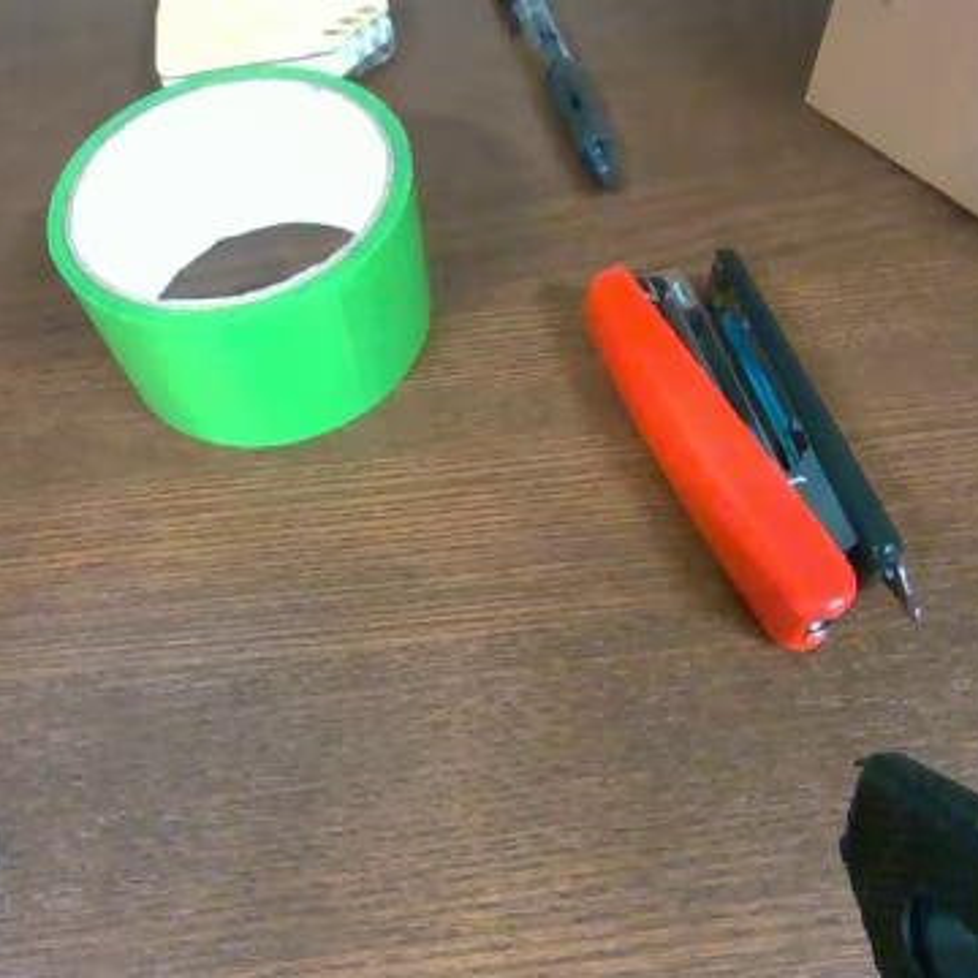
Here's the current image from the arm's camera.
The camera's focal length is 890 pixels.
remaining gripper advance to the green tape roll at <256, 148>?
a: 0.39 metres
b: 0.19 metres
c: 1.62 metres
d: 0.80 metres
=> b
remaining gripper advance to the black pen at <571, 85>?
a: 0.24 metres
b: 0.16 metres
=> a
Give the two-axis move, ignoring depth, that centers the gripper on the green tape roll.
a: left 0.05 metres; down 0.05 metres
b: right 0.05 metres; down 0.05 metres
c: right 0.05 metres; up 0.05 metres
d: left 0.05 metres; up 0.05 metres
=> d
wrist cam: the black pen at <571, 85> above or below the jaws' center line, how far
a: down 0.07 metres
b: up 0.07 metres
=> b
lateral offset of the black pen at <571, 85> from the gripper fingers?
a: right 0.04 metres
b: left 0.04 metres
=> a
